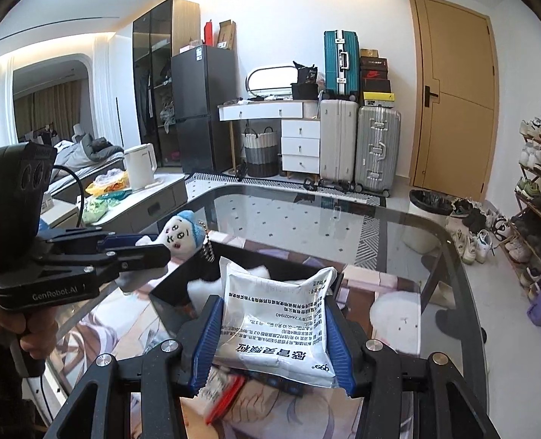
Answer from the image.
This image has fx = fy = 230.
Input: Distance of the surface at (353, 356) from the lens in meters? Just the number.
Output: 0.07
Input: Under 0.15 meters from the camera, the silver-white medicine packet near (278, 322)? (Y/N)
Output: Y
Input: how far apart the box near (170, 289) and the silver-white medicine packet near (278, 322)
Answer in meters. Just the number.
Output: 0.18
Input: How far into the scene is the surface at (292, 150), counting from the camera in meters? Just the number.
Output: 2.02
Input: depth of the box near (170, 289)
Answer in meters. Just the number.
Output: 0.24
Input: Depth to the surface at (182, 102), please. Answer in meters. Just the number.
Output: 2.19
